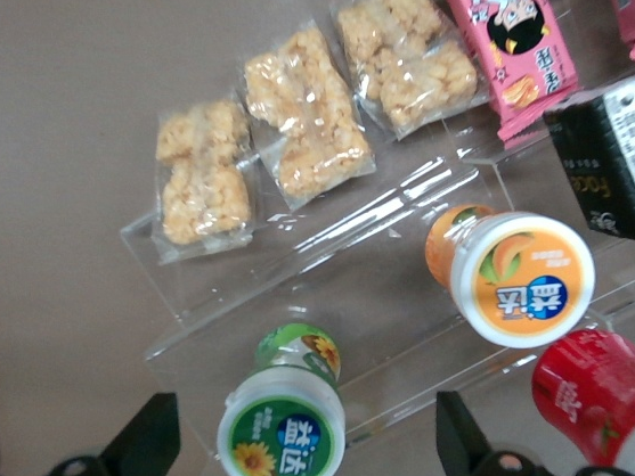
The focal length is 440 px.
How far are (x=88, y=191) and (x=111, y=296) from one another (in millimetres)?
85

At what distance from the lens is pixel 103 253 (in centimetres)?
35.8

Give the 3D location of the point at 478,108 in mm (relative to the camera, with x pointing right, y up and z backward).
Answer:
(120, 97, -323)

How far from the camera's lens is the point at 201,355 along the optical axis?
36.4 centimetres

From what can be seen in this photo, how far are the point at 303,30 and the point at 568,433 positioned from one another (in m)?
0.28

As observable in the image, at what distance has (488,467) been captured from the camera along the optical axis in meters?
0.09

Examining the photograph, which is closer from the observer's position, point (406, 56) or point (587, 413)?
point (587, 413)

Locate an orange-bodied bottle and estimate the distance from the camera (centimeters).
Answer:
(513, 269), 17.0 centimeters

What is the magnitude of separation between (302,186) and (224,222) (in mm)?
57

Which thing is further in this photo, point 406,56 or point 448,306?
point 448,306

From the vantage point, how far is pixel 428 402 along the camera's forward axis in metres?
0.36

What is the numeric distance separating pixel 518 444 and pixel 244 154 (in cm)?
32.3

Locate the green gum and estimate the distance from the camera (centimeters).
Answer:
(283, 427), 18.4 centimeters

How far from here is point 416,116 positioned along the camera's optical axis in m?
0.28

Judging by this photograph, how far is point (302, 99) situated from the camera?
29.5 cm

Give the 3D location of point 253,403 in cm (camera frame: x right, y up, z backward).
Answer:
(-2.6, -6.9, -18.3)

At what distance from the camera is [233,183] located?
0.29m

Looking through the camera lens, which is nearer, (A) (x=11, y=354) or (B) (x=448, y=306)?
(B) (x=448, y=306)

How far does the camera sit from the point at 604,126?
18.9 centimetres
